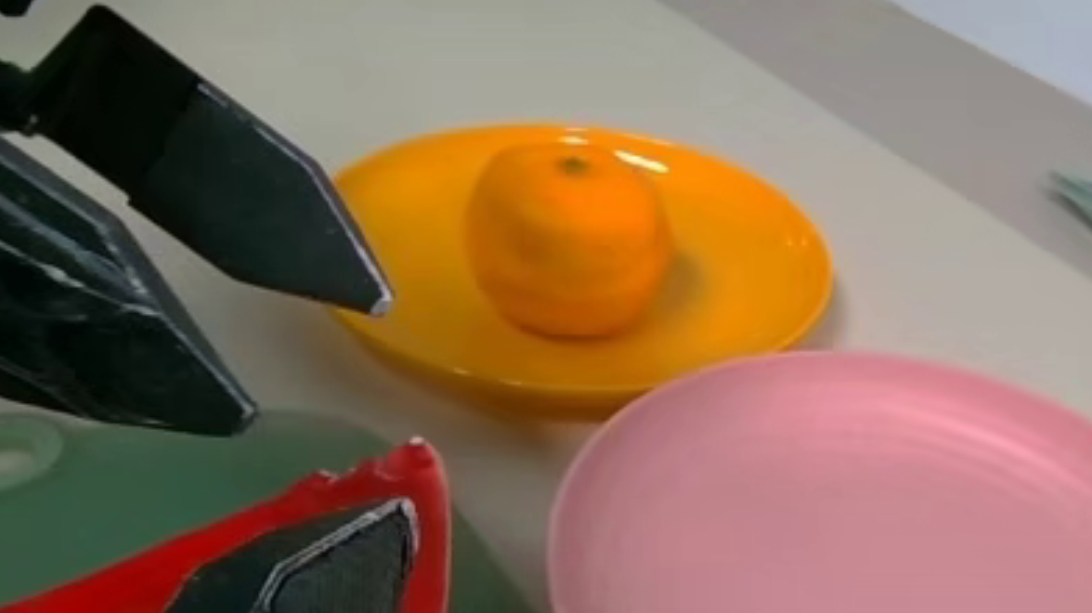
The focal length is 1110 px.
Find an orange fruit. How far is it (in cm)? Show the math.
Position in the image: (566, 224)
Edges: (466, 239), (672, 239)
Apparent size = 672 − 466 = 206 px
Actual size ≈ 7.3 cm
Depth = focal length × actual size ÷ apparent size = 1110 × 7.3 ÷ 206 = 39.3 cm
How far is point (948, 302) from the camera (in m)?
0.46
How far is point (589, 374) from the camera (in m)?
0.38
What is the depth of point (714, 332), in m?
0.41
